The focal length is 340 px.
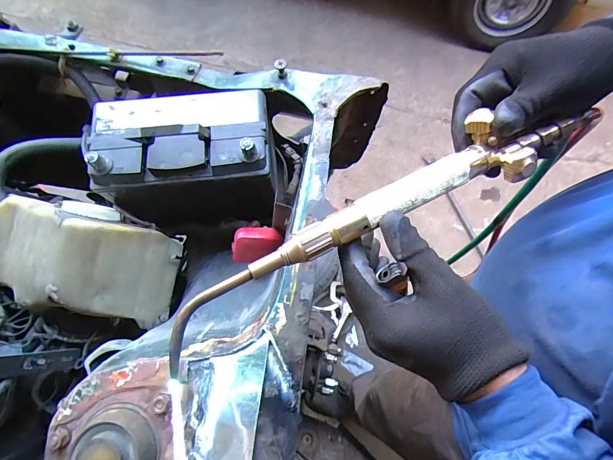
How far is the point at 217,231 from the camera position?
21.12 inches

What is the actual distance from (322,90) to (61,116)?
493 mm

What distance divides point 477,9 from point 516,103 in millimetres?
2259

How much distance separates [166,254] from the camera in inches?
19.12

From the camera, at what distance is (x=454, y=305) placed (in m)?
0.239

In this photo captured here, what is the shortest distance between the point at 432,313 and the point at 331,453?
46.48 inches

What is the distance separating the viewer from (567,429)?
0.210m

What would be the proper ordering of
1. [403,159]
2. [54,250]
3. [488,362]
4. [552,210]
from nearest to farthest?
[488,362]
[552,210]
[54,250]
[403,159]

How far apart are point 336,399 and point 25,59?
3.748 ft

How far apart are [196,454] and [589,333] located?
1.088ft

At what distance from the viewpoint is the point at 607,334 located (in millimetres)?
238

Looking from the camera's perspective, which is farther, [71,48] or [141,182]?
[71,48]

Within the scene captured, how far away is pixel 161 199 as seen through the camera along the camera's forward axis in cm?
47.9

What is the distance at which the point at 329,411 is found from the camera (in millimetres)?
1155

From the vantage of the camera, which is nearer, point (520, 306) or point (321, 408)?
point (520, 306)

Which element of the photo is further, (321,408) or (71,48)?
(321,408)

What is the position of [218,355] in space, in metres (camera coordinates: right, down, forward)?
(-0.084, 0.120, 0.325)

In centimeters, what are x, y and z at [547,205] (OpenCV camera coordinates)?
(24.7, -2.5, 35.1)

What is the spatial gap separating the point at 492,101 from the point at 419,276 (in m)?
0.174

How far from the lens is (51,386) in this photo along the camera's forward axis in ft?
1.776

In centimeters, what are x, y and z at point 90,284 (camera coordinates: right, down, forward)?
(-27.2, 6.9, 43.0)

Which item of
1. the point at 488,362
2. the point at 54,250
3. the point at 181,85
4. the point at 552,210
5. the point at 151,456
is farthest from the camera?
the point at 181,85

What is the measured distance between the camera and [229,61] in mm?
1725
